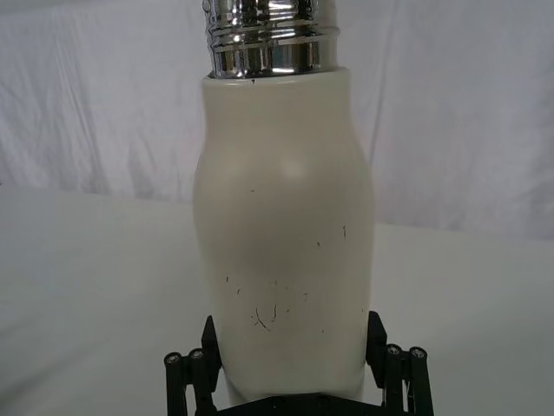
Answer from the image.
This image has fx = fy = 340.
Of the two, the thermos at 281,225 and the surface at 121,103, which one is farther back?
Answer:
surface at 121,103
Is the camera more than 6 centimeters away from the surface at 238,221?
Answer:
yes
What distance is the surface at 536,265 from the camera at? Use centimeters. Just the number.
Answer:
34.8
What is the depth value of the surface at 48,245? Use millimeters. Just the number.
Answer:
473
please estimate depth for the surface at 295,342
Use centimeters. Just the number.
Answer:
12.3
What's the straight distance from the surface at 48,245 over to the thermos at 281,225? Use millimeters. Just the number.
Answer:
490
